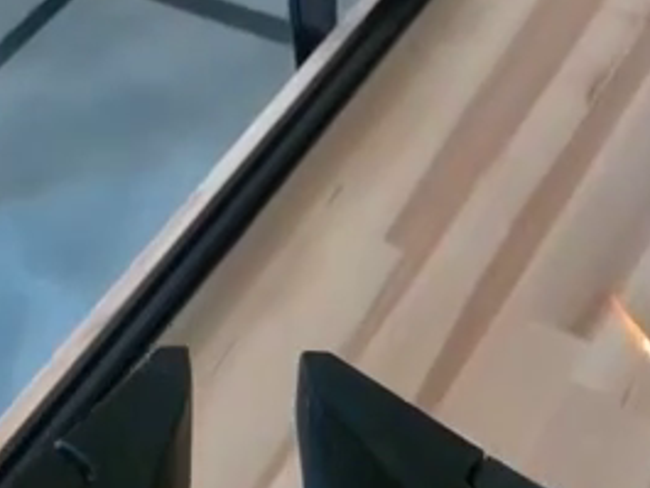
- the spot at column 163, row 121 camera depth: 170cm
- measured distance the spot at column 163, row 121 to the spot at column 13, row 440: 140cm
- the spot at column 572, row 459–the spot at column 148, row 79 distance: 158cm
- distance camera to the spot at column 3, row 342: 141cm
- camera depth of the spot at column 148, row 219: 155cm
